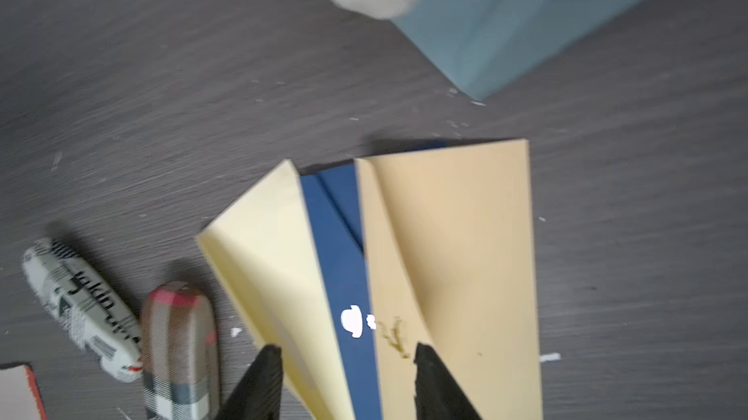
1. To wedge a folded napkin into the gap between the tan envelope located at <460, 257> and the blue envelope located at <343, 243>, which side of the tan envelope located at <460, 257> should it go against, from the camera's view: left or right?
Left
2. After giving the photo a quarter turn to the right, is the gripper above or below the tan envelope located at <460, 257>?
Above
